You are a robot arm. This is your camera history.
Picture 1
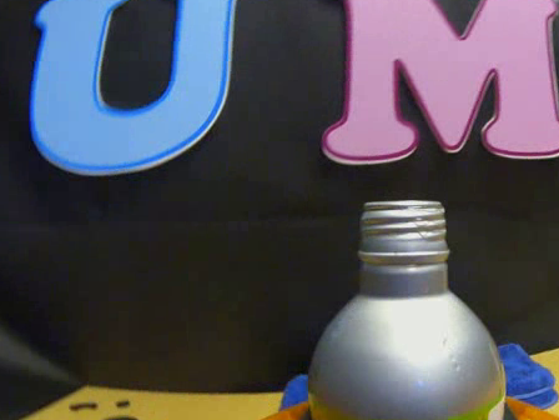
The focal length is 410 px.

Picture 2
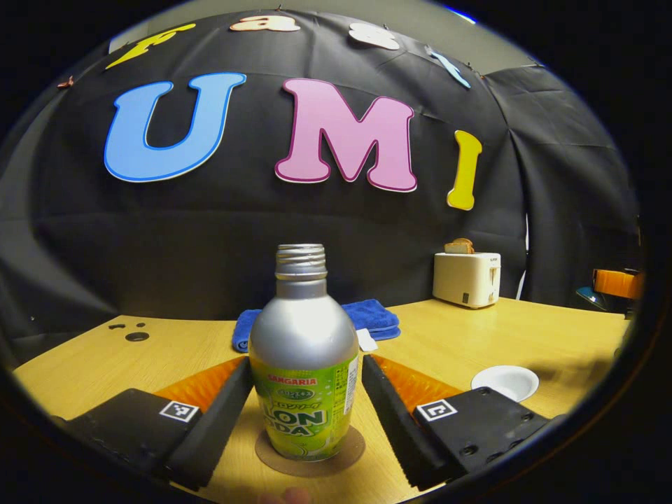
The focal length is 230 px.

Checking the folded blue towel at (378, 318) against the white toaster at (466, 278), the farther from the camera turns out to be the white toaster.
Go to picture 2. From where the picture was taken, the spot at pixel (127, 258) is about 0.274 m away.
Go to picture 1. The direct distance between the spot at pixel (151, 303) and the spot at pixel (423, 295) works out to 0.373 m.
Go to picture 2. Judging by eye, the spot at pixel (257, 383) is 0.104 m from the camera.
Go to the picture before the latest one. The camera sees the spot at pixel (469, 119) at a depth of 0.380 m.
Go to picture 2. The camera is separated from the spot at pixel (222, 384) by 0.087 m.
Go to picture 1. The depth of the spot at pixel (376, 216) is 0.108 m.
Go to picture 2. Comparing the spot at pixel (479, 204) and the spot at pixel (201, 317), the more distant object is the spot at pixel (479, 204).
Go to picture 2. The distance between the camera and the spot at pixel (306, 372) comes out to 0.094 m.
